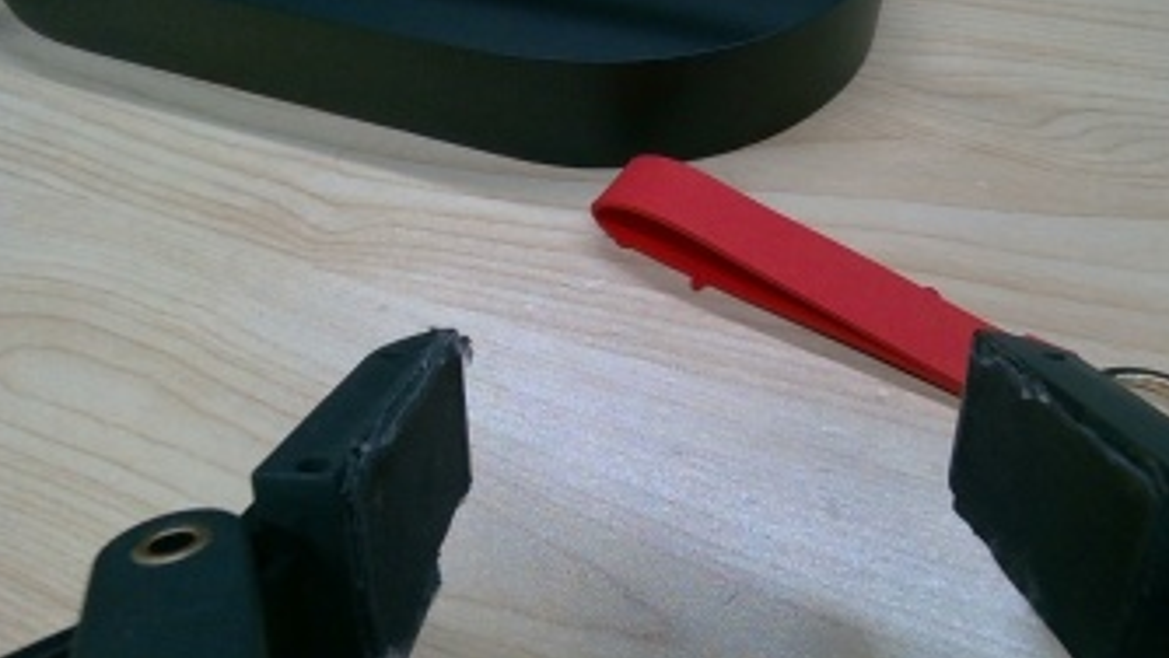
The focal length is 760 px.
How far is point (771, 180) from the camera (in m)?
0.182
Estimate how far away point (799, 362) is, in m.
0.152
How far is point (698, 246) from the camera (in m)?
0.165
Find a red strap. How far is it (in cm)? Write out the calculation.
Position in the image: (673, 215)
Edges: (772, 308), (811, 230)
Apparent size = sqrt((811 - 772)^2 + (308 - 230)^2) = 87 px
Actual size ≈ 1.8 cm
Depth = focal length * actual size / apparent size = 760 * 1.8 / 87 = 15.7 cm
